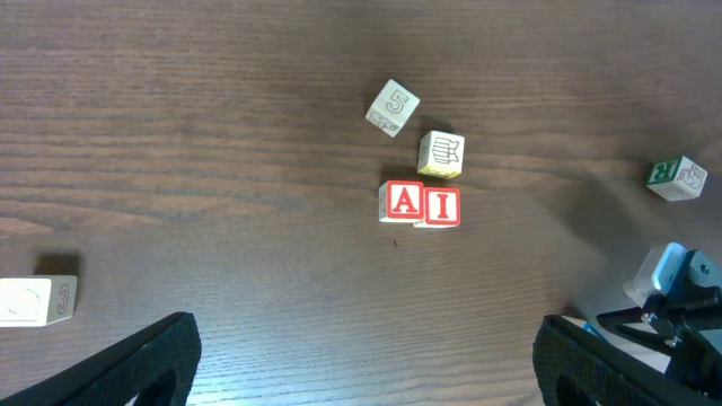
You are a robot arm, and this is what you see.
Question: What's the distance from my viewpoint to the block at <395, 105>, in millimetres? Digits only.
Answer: 293

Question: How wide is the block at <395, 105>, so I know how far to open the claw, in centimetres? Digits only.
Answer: 3.0

